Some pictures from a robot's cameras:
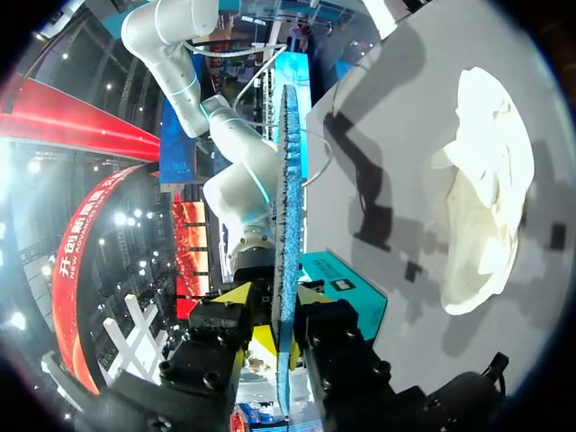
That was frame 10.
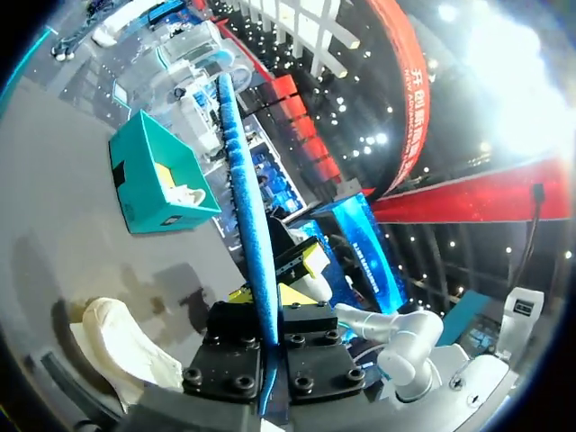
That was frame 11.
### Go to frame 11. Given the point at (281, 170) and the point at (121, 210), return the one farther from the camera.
point at (281, 170)

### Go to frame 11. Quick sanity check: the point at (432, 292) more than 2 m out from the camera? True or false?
true

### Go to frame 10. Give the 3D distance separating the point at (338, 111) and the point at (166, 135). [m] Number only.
2.33

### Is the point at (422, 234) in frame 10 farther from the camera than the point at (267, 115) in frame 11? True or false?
false

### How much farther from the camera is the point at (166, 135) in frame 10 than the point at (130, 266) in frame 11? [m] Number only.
1.69

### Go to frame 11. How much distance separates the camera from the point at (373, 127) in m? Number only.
3.99

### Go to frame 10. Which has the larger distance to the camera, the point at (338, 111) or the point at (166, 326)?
point at (166, 326)

